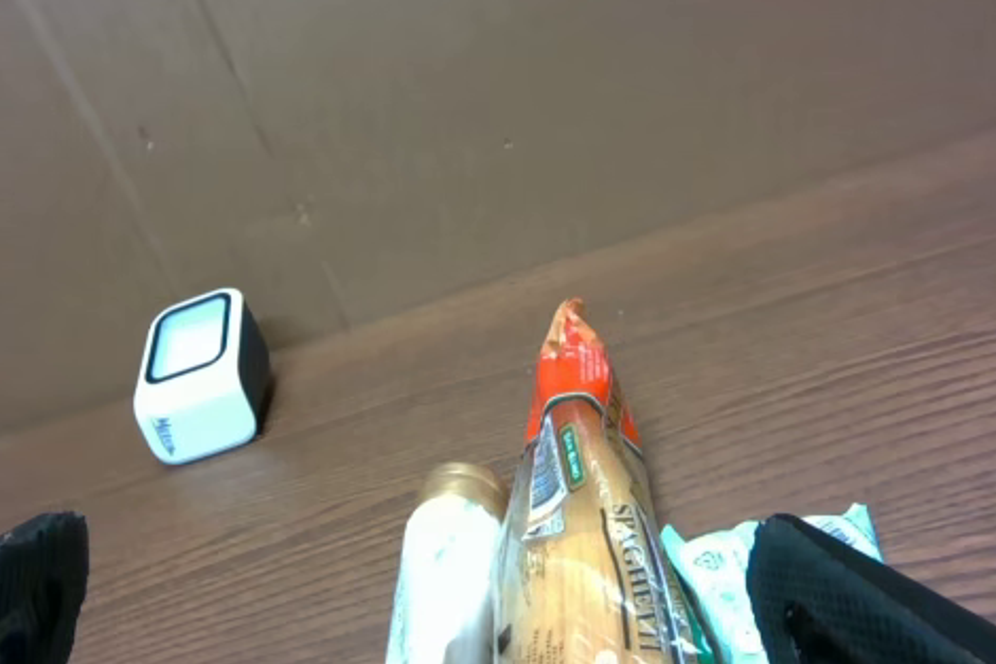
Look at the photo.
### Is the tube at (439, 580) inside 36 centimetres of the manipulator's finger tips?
Yep.

